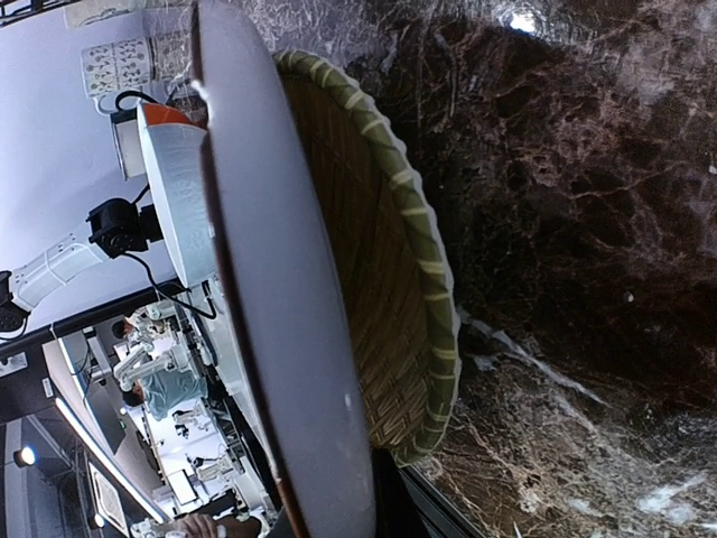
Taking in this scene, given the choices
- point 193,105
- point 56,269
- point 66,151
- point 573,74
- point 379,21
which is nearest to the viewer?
point 573,74

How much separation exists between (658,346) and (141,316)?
4.745 feet

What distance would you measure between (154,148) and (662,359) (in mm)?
250

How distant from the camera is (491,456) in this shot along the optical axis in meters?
0.134

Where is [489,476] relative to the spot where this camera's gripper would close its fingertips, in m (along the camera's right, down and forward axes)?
(0.059, 0.036, 0.046)

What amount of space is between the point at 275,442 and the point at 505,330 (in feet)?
0.281

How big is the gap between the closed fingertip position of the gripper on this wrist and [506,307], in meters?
0.064

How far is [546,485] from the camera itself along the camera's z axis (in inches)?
4.40

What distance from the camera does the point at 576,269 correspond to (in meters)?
0.085

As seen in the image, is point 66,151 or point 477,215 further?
point 66,151

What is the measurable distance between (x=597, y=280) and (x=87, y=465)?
218.94 inches

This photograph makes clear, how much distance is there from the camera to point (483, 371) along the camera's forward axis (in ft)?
0.413

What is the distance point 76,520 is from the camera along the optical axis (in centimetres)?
322.6

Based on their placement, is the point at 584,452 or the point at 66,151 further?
the point at 66,151

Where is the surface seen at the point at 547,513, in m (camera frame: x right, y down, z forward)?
(0.077, 0.094, 0.114)

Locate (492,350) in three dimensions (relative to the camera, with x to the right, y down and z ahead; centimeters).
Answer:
(4.8, 2.7, 11.9)

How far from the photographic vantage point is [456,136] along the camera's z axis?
10.4 cm

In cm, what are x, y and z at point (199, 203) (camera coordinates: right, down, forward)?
(-8.6, -3.8, 21.0)

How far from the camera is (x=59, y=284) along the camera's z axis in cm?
51.4

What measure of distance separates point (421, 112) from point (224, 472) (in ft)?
11.606

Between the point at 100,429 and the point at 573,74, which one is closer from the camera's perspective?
the point at 573,74

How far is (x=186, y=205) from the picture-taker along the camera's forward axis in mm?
206

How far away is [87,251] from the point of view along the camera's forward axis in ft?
1.658

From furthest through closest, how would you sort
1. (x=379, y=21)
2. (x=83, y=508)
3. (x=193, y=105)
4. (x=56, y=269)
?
1. (x=83, y=508)
2. (x=56, y=269)
3. (x=193, y=105)
4. (x=379, y=21)

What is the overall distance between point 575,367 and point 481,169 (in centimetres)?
6.2

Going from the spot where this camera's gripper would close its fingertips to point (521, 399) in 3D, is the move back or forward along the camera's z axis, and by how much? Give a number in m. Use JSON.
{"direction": "forward", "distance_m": 0.020}

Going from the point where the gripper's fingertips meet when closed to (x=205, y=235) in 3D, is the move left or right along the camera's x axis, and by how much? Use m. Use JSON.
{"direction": "left", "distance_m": 0.086}
